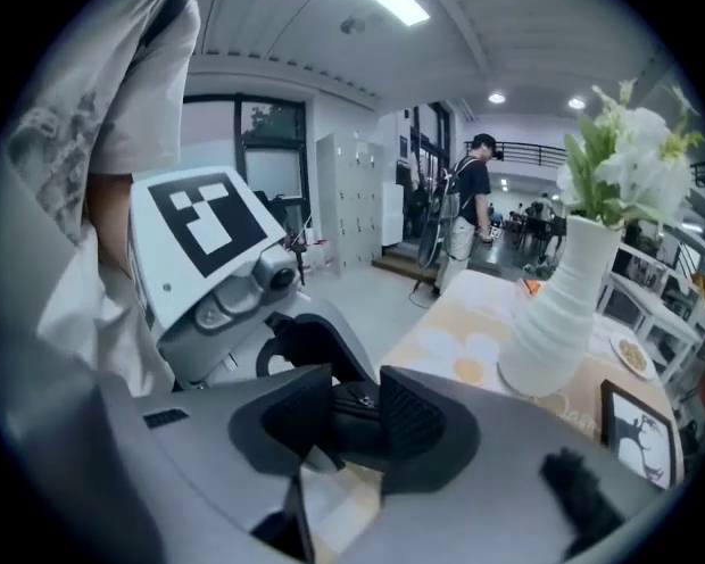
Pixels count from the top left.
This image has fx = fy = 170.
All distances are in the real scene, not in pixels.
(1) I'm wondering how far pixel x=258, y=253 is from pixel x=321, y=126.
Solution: 2.87 metres.
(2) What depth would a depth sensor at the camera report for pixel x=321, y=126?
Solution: 1.91 metres.
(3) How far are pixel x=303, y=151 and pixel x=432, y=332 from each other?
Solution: 2.81 metres.
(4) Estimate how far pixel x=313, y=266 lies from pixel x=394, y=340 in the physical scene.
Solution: 1.56 metres.
